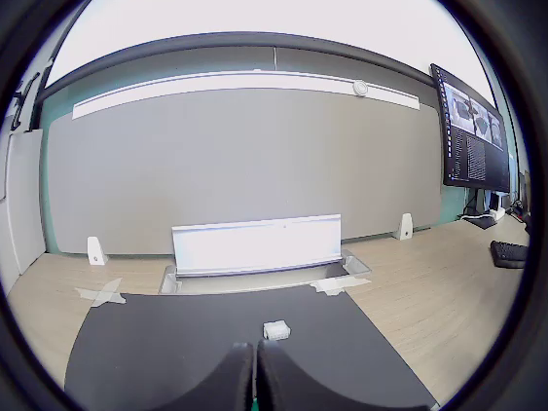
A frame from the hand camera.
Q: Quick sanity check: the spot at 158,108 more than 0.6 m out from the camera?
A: No.
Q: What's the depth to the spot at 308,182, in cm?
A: 51
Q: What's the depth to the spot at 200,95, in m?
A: 0.44
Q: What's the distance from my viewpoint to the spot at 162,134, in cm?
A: 44
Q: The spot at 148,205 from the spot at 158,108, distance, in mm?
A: 180
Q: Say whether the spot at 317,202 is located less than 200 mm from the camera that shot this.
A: No.
